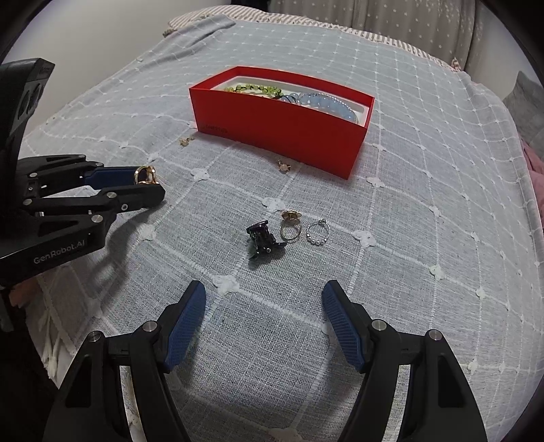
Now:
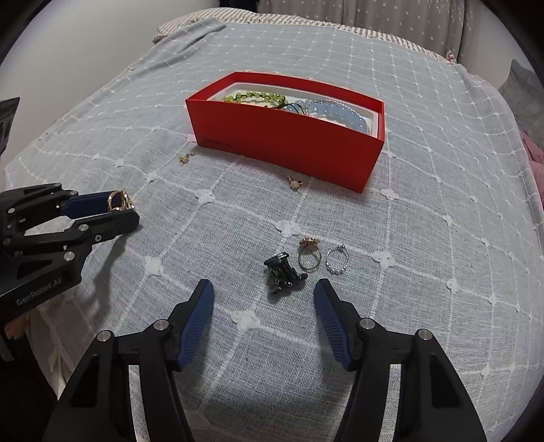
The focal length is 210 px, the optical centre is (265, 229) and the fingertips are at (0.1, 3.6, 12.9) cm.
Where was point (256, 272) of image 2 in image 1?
[240, 241]
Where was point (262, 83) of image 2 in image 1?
[262, 78]
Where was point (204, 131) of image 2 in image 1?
[205, 117]
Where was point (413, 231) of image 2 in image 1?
[396, 216]
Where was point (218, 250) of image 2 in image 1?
[207, 220]
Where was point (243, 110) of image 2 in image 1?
[242, 99]
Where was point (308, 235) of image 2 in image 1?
[291, 210]
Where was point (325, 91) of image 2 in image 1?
[321, 87]
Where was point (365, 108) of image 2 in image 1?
[357, 103]
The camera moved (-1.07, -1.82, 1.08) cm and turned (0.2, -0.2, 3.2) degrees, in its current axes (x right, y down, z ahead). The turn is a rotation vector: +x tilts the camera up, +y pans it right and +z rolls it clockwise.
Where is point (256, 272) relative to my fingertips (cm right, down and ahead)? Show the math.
Match in image 1: (240, 241)
Lens distortion: small
Corrected for the turn = (240, 241) rotated by (-0.2, 0.2, -3.2) degrees = (241, 243)
Parallax in y = 243 - 272 = -29 px
Pixels from centre = 243 - 229 = 14 px
Depth = (focal length * move down - pixels from centre * move ahead) / parallax = (210 * (-1.82) - 14 * 1.08) / (-29) = (-382.2 - 15.12) / (-29) = -397.32 / (-29) = 13.7 cm
Right of the camera = (x - centre x) * depth / focal length = (256 - 265) * 13.7 / 210 = -0.6 cm
Down from the camera = (y - centre y) * depth / focal length = (272 - 229) * 13.7 / 210 = 2.8 cm
From the fingertips = (right, down, depth) - fingertips = (-0.6, 2.8, 13.7) - (0.1, 3.6, 12.9) = (-0.7, -0.8, 0.8) cm
Between the fingers? maybe
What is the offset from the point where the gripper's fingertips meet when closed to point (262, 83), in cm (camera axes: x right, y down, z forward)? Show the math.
Match in image 1: (262, 78)
Lens distortion: too large to triangulate
Depth: about 21.0 cm
Right of the camera: about -0.4 cm
Down from the camera: about -17.8 cm
From the fingertips = (right, down, depth) - fingertips = (-0.4, -17.8, 21.0) - (0.1, 3.6, 12.9) = (-0.5, -21.4, 8.1) cm
Between the fingers? no
